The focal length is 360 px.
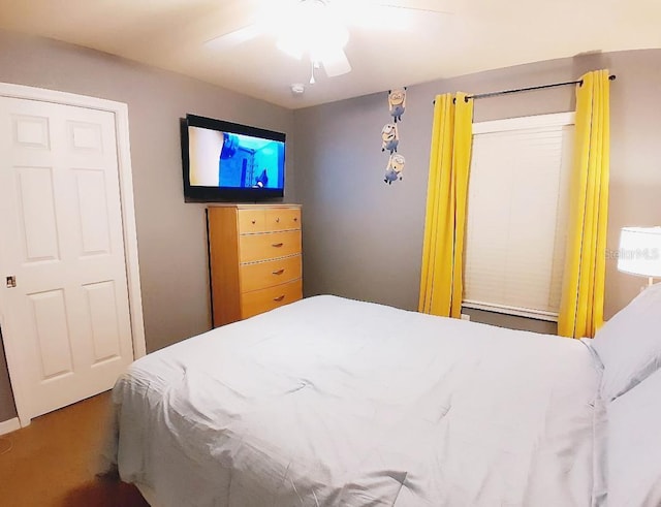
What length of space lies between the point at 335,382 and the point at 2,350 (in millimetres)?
2171

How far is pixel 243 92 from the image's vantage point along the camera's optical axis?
133 inches

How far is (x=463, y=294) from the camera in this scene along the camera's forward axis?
3.14 meters

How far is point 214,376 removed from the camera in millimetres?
1432

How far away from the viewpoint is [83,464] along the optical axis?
1971mm

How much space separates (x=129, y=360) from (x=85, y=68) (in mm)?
2117

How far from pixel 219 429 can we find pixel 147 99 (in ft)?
8.39

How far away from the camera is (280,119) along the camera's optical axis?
387 cm

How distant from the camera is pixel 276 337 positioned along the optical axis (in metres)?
1.86

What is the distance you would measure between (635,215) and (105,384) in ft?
13.1

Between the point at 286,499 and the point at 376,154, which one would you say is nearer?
the point at 286,499

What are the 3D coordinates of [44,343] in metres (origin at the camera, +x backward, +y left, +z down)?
(-2.39, 1.89, 0.59)

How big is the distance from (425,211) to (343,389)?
2.23m

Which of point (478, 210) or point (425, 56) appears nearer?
point (425, 56)

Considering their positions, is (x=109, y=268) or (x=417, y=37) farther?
(x=109, y=268)

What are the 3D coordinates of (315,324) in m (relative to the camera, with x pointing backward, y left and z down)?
(-2.07, 0.09, 0.41)

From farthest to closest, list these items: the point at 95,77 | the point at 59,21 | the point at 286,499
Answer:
1. the point at 95,77
2. the point at 59,21
3. the point at 286,499

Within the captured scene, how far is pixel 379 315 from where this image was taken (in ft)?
7.33

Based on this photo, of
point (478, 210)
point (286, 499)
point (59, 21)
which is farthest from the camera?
point (478, 210)

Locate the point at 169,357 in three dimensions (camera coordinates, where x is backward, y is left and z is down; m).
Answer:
(-1.61, 0.72, 0.46)

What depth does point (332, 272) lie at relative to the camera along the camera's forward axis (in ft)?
12.8

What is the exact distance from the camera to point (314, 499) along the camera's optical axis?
0.91 metres

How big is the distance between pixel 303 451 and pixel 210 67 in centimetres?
277
